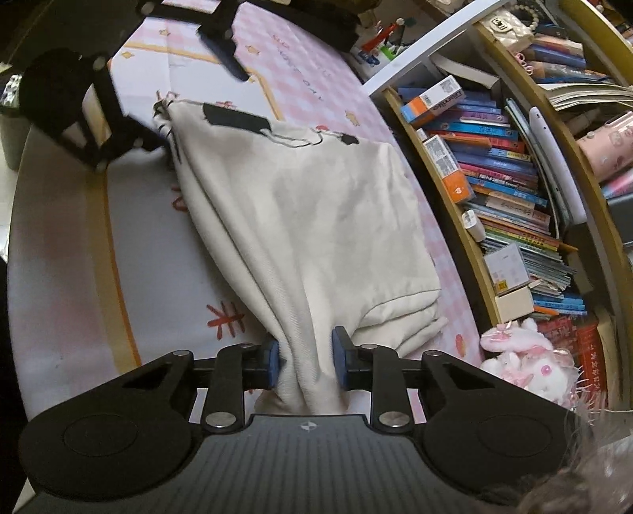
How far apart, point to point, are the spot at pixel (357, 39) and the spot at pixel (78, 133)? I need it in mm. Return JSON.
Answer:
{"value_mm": 789}
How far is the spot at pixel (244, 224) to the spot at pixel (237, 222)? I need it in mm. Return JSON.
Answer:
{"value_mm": 4}
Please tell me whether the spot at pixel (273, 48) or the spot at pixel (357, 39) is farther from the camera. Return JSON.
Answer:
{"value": "spot at pixel (357, 39)"}
